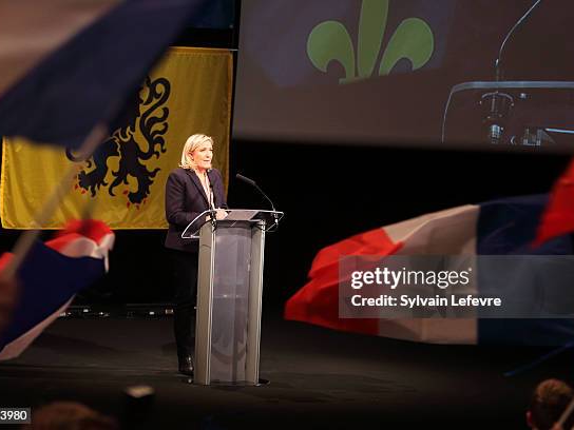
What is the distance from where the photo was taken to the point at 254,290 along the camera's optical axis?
446 inches

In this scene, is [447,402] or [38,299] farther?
[447,402]

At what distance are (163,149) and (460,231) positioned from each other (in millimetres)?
10380

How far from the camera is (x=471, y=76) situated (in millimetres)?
14379

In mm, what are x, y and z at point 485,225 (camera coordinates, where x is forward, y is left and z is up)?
(6040, -671, -34)

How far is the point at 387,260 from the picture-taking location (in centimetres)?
994

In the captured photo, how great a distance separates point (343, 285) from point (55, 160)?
9.72 metres

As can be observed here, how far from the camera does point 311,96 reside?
14.9 meters

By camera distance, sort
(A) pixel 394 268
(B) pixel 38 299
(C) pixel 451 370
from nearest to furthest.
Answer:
(B) pixel 38 299 < (A) pixel 394 268 < (C) pixel 451 370

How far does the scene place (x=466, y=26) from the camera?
14.4 metres

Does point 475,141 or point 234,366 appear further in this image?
point 475,141

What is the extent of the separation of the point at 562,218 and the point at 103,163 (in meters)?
11.5

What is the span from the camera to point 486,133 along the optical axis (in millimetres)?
14260

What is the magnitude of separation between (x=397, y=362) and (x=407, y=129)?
206 centimetres

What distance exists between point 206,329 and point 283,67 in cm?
412

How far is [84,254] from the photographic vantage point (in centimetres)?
529

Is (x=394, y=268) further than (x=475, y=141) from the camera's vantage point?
No

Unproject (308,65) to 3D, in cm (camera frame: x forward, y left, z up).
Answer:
(1482, -18, 124)

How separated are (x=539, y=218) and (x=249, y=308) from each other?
17.9 feet

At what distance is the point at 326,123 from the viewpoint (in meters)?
14.9

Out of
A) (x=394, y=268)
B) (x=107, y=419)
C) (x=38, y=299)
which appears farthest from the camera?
(x=394, y=268)

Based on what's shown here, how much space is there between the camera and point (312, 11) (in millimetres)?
14674

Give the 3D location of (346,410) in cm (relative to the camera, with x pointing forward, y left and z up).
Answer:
(1062, -35, -116)
